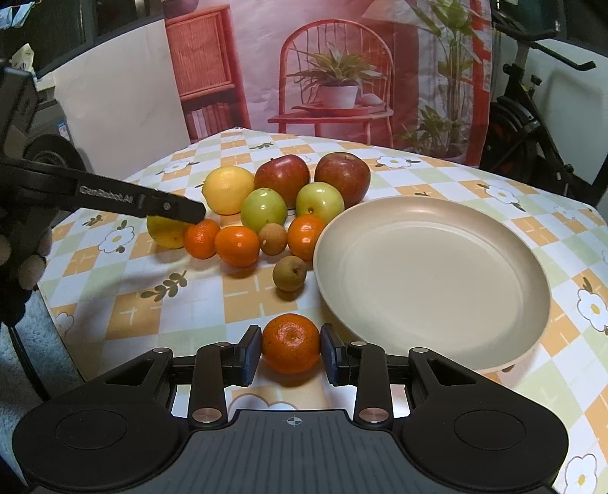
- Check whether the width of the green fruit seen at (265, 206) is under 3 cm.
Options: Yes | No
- No
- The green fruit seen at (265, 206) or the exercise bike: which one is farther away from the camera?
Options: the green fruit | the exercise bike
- the exercise bike
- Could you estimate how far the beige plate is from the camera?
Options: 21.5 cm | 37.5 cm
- 21.5 cm
